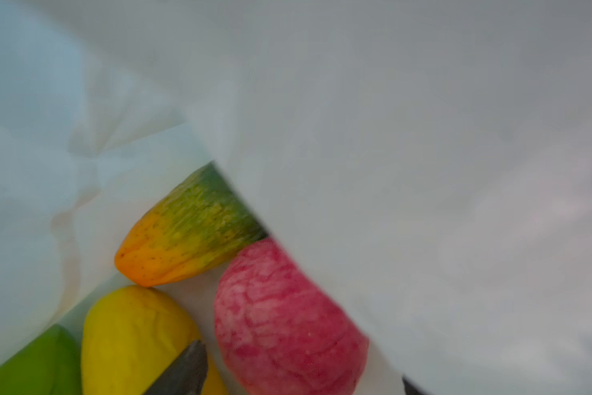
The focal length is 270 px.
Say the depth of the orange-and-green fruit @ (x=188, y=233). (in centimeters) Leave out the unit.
13.6
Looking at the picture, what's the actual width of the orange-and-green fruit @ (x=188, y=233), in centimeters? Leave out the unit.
4.5
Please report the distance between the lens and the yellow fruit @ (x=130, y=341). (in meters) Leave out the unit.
0.122
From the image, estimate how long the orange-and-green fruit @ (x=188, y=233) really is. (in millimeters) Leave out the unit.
68
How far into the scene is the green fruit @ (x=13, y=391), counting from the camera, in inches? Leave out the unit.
4.5
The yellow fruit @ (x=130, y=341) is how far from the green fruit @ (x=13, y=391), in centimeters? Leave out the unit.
4.9
